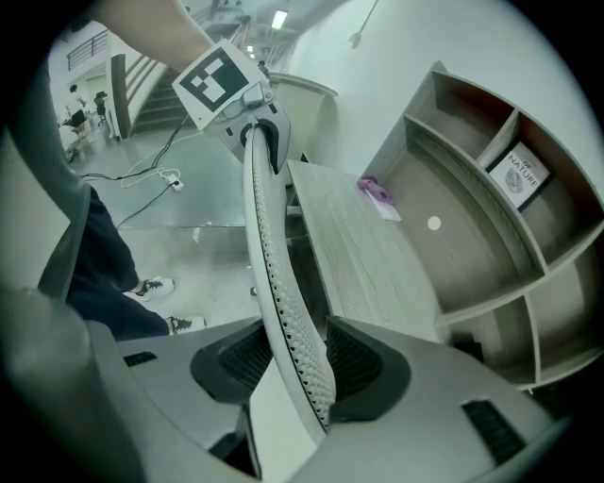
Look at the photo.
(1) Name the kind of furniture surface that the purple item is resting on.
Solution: a wooden desk
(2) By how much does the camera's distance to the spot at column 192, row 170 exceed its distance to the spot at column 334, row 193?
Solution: 0.443 m
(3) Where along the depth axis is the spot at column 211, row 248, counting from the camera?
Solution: 0.893 m
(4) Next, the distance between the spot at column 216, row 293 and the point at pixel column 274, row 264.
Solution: 0.933 m
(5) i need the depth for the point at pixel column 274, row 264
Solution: 0.089 m
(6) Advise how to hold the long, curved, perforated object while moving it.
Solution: grip it firmly at both ends
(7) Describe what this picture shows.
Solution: A fisheye view shows two grippers holding a curved, pale perforated object beside a wooden desk with shelves, with a person standing on the left and stairs in the background.
